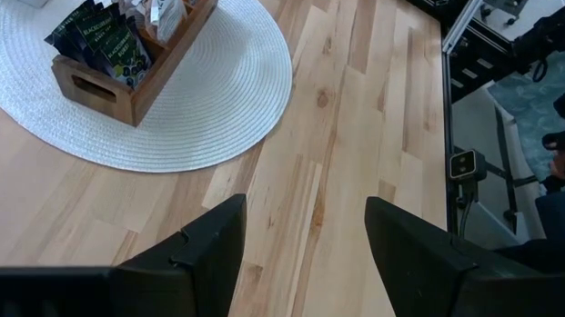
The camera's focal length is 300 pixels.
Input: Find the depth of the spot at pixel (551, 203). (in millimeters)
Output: 1391 millimeters
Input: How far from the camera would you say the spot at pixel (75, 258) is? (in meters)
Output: 0.268 meters
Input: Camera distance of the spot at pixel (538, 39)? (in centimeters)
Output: 73.1 centimeters
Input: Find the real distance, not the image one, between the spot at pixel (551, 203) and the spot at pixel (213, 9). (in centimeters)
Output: 175.1 centimeters
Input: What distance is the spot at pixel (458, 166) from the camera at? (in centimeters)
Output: 49.3 centimeters
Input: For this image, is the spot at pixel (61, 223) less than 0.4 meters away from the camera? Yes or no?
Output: yes
